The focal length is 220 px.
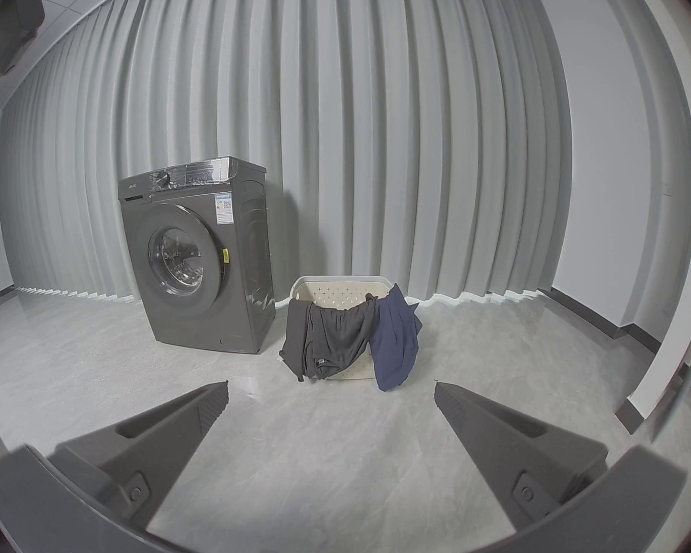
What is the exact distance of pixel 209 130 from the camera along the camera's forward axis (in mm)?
1041

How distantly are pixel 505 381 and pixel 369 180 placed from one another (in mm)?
1209

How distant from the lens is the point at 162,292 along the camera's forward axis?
787 millimetres

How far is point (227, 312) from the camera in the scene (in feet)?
2.801

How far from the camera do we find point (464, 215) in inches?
52.03

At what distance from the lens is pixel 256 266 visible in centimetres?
95.7

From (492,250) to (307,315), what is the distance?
137.2cm

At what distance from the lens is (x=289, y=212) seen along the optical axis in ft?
4.165

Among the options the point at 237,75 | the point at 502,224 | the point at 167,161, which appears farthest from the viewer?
the point at 502,224

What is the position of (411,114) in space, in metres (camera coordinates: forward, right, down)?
(1.081, 0.394, -0.925)

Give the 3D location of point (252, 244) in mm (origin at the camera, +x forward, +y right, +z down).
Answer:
(902, -398, -140)

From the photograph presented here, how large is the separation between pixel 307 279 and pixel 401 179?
80.4 centimetres

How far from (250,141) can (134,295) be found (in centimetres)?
149.5

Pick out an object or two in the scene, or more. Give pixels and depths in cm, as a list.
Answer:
- basket (338, 291): 98.5 cm

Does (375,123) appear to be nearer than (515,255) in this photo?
Yes

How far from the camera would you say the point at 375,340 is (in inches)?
28.45

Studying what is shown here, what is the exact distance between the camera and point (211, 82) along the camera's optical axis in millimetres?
936
